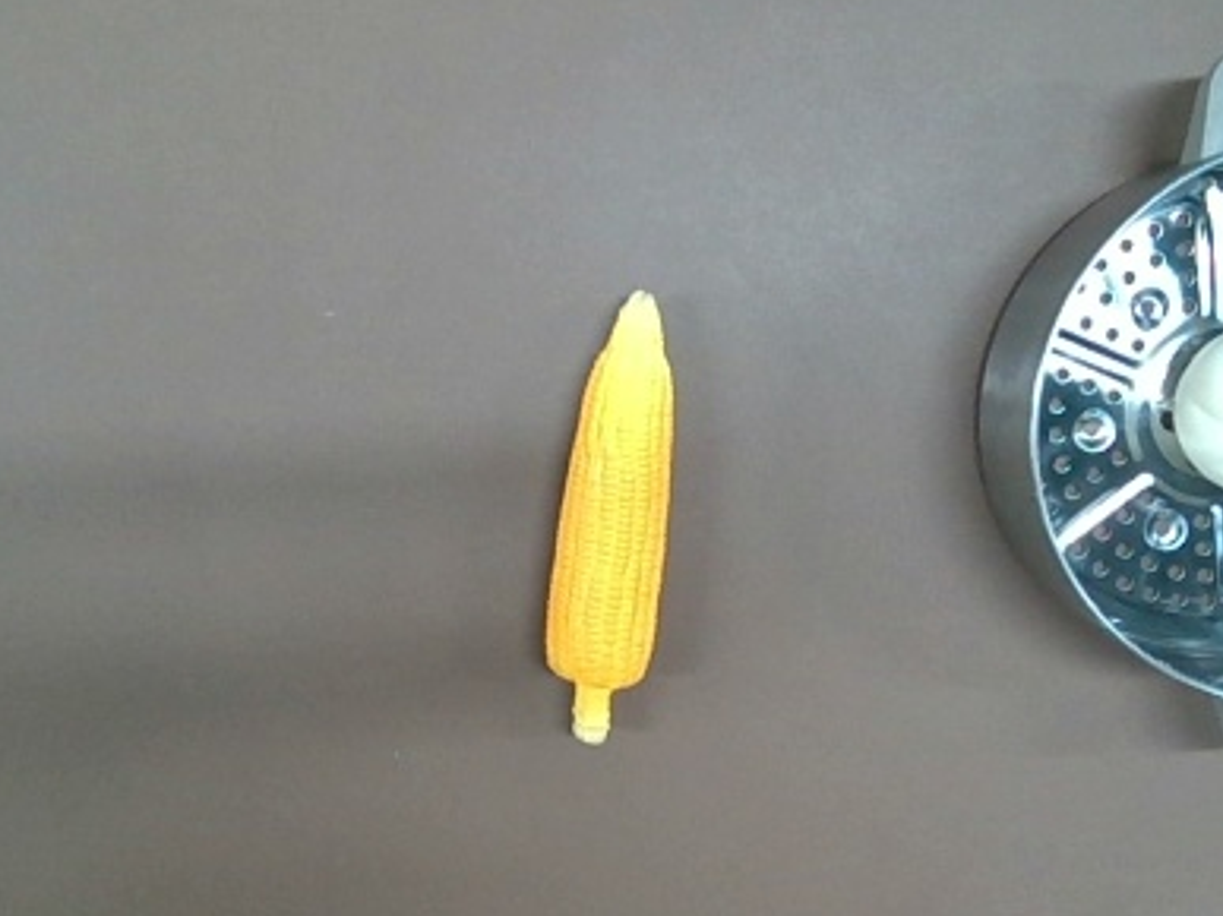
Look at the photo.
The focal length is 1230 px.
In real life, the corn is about 21.5 cm long.
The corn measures 4.6 cm across.
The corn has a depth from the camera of 55.8 cm.
